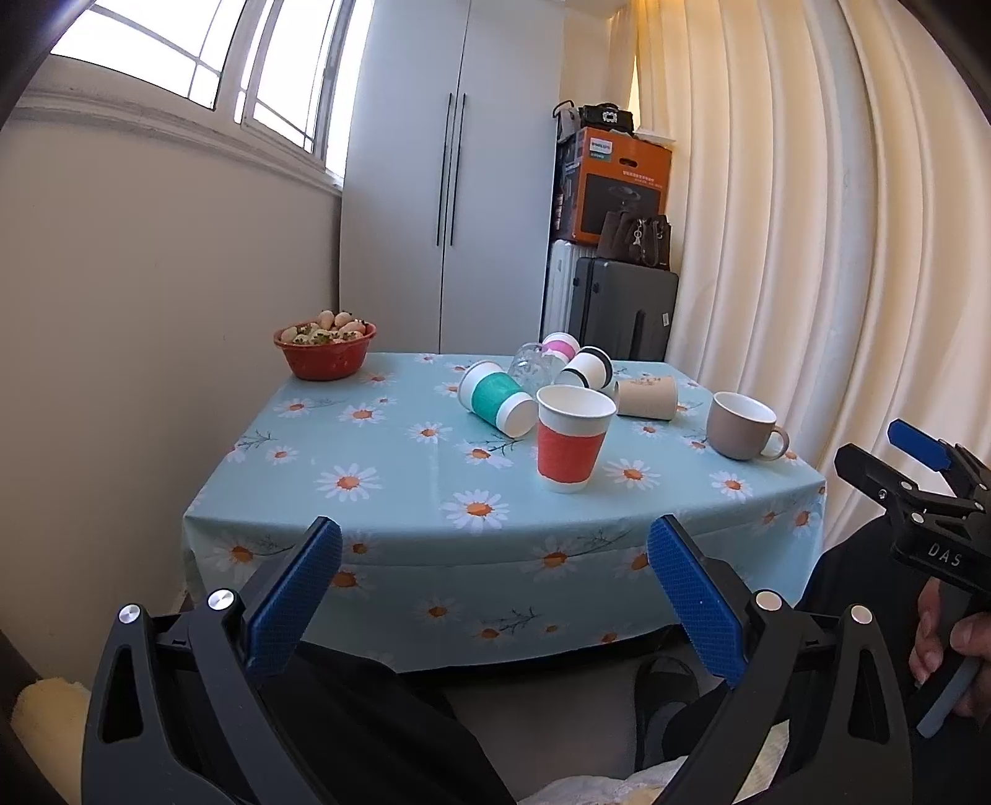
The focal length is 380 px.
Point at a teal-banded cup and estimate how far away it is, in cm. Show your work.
Position in the image: (487, 389)
Opposite edges: (485, 420), (512, 379)
Size in pixels = √((512 - 485)² + (420 - 379)²) = 49 px
Real size ≈ 6.1 cm
Depth = focal length · real size / size in pixels = 380 · 6.1 / 49 = 47.3 cm
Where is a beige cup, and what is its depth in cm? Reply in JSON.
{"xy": [741, 426], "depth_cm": 42.6}
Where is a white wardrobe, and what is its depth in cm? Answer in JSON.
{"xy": [445, 210], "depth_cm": 160.7}
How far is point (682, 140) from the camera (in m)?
1.219
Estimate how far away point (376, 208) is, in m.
1.548
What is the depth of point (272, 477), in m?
0.348
